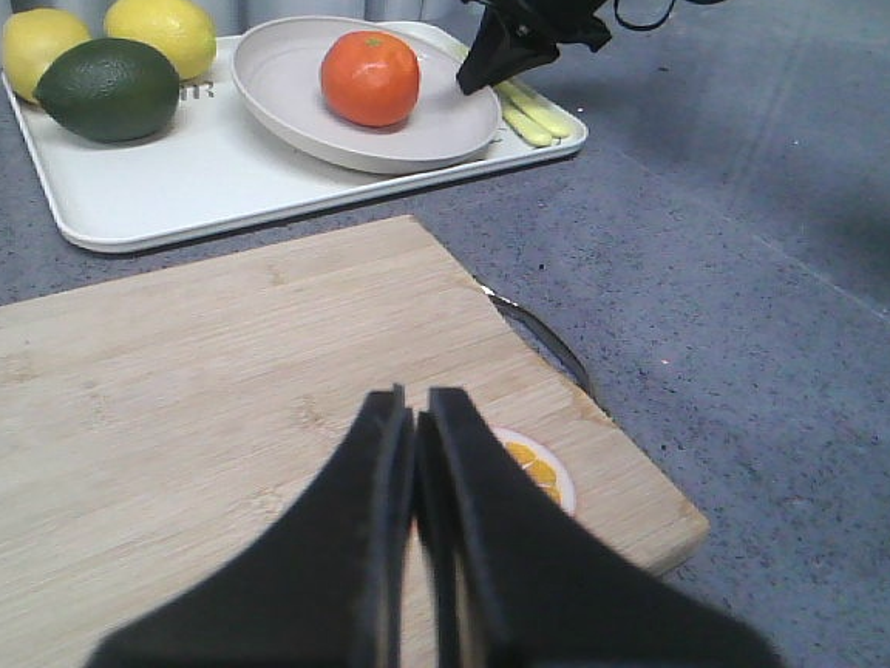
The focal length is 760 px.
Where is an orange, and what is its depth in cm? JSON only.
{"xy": [371, 73], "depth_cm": 52.0}
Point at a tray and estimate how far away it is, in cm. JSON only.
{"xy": [217, 173], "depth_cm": 49.6}
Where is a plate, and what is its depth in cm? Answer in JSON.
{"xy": [450, 127], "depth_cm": 58.3}
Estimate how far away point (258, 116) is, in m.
0.512
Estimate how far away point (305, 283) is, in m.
0.393
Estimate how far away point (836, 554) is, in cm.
30.9
